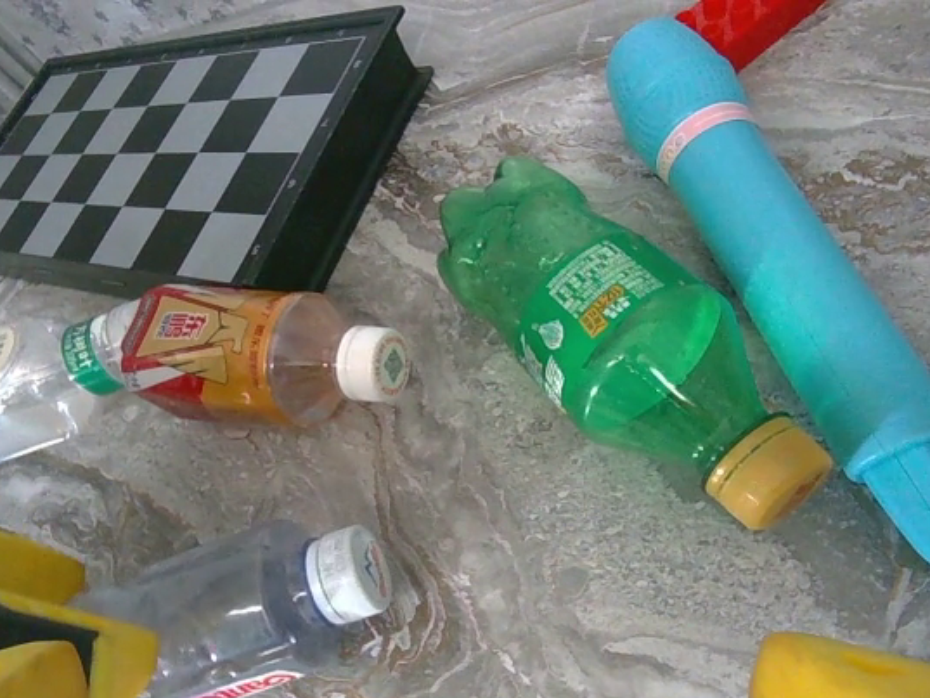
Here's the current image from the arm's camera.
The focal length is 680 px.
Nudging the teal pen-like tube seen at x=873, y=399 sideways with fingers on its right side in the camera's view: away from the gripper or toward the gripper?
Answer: Toward the gripper.
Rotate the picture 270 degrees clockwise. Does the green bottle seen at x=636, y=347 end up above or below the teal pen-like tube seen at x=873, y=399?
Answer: Below.
